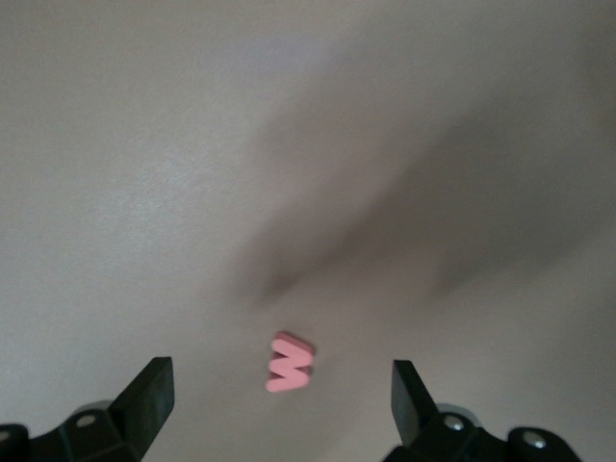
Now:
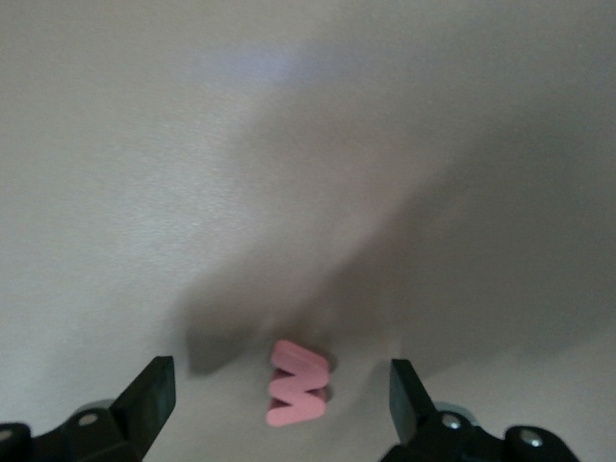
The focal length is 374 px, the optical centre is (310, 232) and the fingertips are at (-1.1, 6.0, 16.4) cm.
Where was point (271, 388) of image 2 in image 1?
[270, 365]
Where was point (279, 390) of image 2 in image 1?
[276, 367]
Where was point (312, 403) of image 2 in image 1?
[301, 377]
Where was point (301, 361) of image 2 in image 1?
[294, 347]
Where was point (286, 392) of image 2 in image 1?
[281, 368]
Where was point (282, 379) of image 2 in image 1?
[279, 359]
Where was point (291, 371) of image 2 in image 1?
[286, 354]
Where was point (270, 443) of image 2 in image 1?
[268, 403]
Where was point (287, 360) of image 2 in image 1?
[283, 346]
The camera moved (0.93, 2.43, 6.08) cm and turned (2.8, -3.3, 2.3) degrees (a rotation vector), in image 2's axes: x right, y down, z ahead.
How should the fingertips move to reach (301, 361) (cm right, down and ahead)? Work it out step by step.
Same point in image 1: (294, 347)
Lens distortion: small
Corrected for the turn = (294, 347) rotated by (-2.8, 3.3, -2.3) degrees = (321, 367)
Disparity in x = 321 − 301 = 20 px
Pixels from centre = 321 − 310 = 11 px
Depth = (focal length × move right − pixels from centre × move ahead) ÷ disparity = (374 × 0.93 − 11 × 6.08) ÷ 20 = (347.82 − 66.88) ÷ 20 = 280.94 ÷ 20 = 14.0 cm
Right of the camera = (x − centre x) × depth ÷ focal length = (301 − 310) × 14.0 ÷ 374 = -0.3 cm
Down from the camera = (y − centre y) × depth ÷ focal length = (361 − 232) × 14.0 ÷ 374 = 4.8 cm
From the fingertips = (right, down, depth) − fingertips = (-0.3, 4.8, 14.0) − (-1.1, 6.0, 16.4) = (0.8, -1.2, -2.4) cm
Between the fingers? maybe
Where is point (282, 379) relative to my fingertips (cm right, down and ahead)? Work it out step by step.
Same point in image 1: (279, 359)
Lens distortion: small
Corrected for the turn = (279, 359) rotated by (-2.8, 3.3, -2.3) degrees = (306, 380)
Disparity in x = 306 − 282 = 24 px
Pixels from centre = 306 − 310 = -4 px
Depth = (focal length × move right − pixels from centre × move ahead) ÷ disparity = (374 × 0.93 − (-4) × 6.08) ÷ 24 = (347.82 − (-24.32)) ÷ 24 = 372.14 ÷ 24 = 15.5 cm
Right of the camera = (x − centre x) × depth ÷ focal length = (282 − 310) × 15.5 ÷ 374 = -1.2 cm
Down from the camera = (y − centre y) × depth ÷ focal length = (379 − 232) × 15.5 ÷ 374 = 6.1 cm
From the fingertips = (right, down, depth) − fingertips = (-1.2, 6.1, 15.5) − (-1.1, 6.0, 16.4) = (-0.1, 0.1, -0.9) cm
Between the fingers? yes
